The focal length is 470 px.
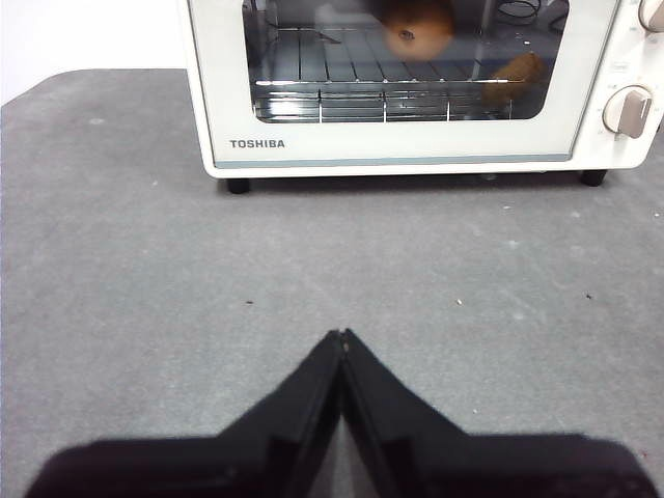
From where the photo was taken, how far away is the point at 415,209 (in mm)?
393

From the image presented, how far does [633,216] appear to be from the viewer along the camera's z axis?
387 millimetres

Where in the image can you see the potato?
[417,25]

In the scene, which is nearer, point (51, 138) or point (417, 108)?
point (417, 108)

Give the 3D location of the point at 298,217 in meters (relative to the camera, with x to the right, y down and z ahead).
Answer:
(-0.034, -0.026, 0.381)

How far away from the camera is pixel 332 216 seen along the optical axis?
0.38 metres

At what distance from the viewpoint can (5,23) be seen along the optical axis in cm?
66.3

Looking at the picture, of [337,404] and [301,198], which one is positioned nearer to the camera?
[337,404]

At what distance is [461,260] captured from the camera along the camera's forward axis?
1.104 ft

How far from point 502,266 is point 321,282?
12.9cm

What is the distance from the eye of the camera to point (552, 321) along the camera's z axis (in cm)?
28.9

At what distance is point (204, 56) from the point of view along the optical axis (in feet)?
1.08

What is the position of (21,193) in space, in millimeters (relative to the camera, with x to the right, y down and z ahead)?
(-274, -48, 407)

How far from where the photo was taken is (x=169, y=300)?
301mm

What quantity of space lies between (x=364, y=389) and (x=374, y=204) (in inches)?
12.31

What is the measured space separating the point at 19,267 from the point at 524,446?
0.36 m

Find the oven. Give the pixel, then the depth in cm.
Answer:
[405, 140], 37.9 cm

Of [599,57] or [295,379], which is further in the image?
[599,57]

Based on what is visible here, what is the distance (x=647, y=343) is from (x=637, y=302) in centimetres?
3.7
